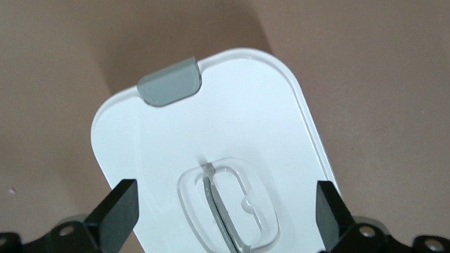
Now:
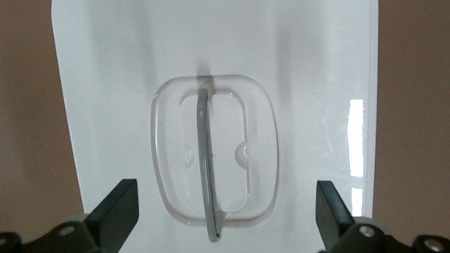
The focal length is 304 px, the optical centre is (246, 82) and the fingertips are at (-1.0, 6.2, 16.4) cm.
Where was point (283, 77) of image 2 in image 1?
[255, 150]
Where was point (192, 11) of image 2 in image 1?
[182, 128]
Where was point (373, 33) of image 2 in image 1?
[302, 105]
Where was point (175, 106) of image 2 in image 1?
[192, 187]
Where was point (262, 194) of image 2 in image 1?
[270, 226]
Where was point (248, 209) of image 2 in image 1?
[264, 238]
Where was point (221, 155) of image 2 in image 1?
[233, 210]
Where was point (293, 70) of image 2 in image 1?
[259, 144]
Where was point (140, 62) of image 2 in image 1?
[160, 168]
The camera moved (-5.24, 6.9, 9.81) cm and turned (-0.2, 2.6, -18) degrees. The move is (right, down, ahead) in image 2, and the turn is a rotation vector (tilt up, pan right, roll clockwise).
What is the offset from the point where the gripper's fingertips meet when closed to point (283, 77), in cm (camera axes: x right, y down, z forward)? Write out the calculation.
Match in image 1: (255, 150)
Lens distortion: small
Without the rotation = (255, 150) rotated by (0.2, -2.6, 18) degrees = (220, 146)
Shift in y = 146 − 77 = 69 px
Pixels from centre = 146 − 82 = 64 px
Depth = (focal length × move down − pixels from centre × move ahead) / shift = (304 × 6.9 − 64 × 9.81) / 69 = (2097.6 − 627.84) / 69 = 1469.76 / 69 = 21.3 cm
Right of the camera = (x − centre x) × depth / focal length = (283 − 246) × 21.3 / 304 = 2.6 cm
Down from the camera = (y − centre y) × depth / focal length = (77 − 82) × 21.3 / 304 = -0.4 cm
From the fingertips = (right, down, depth) − fingertips = (2.6, -0.4, 21.3) − (-1.0, 6.2, 16.4) = (3.6, -6.6, 4.9) cm
Between the fingers? no
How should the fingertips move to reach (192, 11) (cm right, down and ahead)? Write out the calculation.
Match in image 1: (182, 128)
Lens distortion: small
Without the rotation = (182, 128) rotated by (0.2, -2.6, 18) degrees = (157, 103)
Shift in y = 103 − 11 = 92 px
Pixels from centre = 103 − 82 = 21 px
Depth = (focal length × move down − pixels from centre × move ahead) / shift = (304 × 6.9 − 21 × 9.81) / 92 = (2097.6 − 206.01) / 92 = 1891.59 / 92 = 20.6 cm
Right of the camera = (x − centre x) × depth / focal length = (192 − 246) × 20.6 / 304 = -3.7 cm
Down from the camera = (y − centre y) × depth / focal length = (11 − 82) × 20.6 / 304 = -4.8 cm
From the fingertips = (right, down, depth) − fingertips = (-3.7, -4.8, 20.6) − (-1.0, 6.2, 16.4) = (-2.7, -11.0, 4.2) cm
Between the fingers? no
